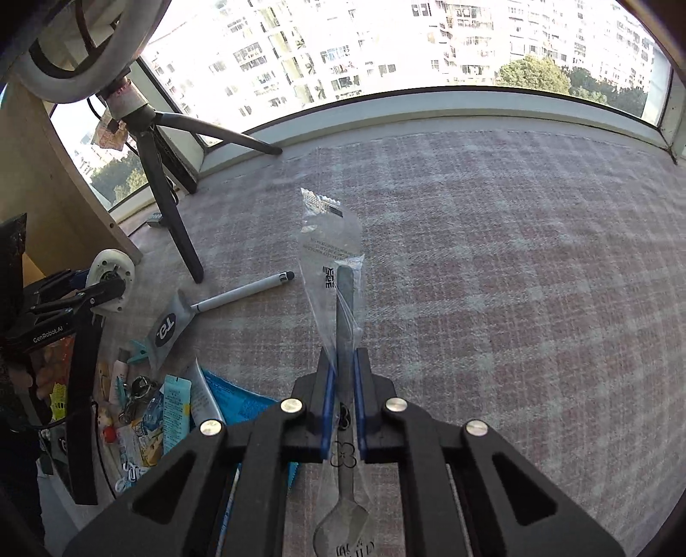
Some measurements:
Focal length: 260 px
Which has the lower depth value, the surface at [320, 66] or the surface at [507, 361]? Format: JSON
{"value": "surface at [507, 361]"}

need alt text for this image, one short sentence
Robot gripper above a plaid cloth next to a window overlooking apartment blocks.

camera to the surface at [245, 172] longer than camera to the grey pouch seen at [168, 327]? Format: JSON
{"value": true}

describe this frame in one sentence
A wrist-camera view of black gripper jaws over a checked cloth by a window, with a tripod, a pen-like stick and a pile of small items on the left and apartment buildings outside.

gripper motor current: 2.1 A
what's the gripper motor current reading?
2.1 A

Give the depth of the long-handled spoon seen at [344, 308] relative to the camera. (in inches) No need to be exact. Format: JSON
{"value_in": 4}

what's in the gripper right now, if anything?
It's holding a spoon in a clear plastic wrapper.

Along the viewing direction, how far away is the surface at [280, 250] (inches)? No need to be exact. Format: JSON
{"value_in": 9}

